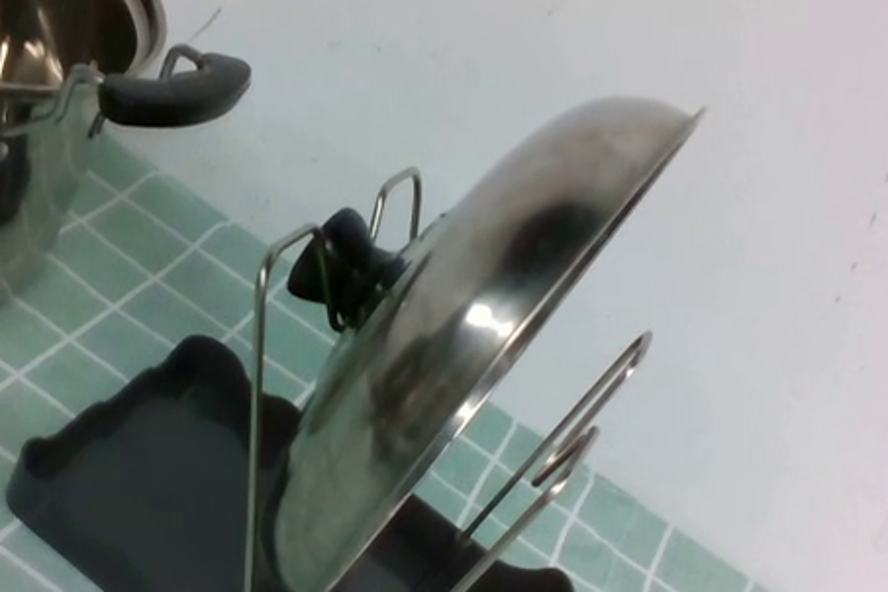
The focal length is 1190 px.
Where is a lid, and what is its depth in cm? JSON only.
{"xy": [473, 353], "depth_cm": 31.0}
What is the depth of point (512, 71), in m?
0.557
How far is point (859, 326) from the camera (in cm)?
53.8
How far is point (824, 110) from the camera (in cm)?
50.5
